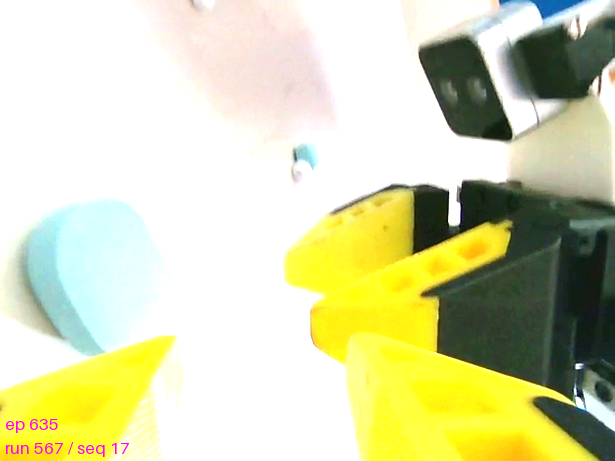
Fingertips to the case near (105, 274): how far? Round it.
3 inches
